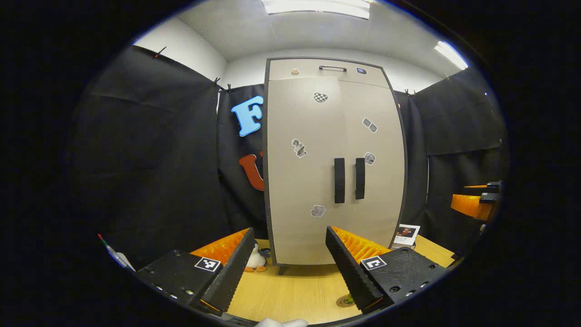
<question>How much distance separates the camera from the grey cabinet @ (x=333, y=163)? In cm, please.</question>
<answer>Close to 46.9 centimeters.</answer>
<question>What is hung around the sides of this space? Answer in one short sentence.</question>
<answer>Black fabric is hung around the sides.</answer>
<question>between the spot @ (x=256, y=260) and the spot at pixel (x=216, y=103) which is further from camera</question>
<answer>The spot at pixel (x=216, y=103) is deeper.</answer>
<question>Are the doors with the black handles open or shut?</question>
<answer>They are shut.</answer>
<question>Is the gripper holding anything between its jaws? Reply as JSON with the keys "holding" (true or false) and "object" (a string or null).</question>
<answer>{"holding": false, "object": null}</answer>
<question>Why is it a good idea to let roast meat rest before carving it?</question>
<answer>Resting helps the meat keep more of its juices when it is cut.</answer>
<question>What is the true 3D distance from the spot @ (x=256, y=260) to the spot @ (x=405, y=234)? In cm, please.</question>
<answer>Straight line: 87.9 centimeters.</answer>
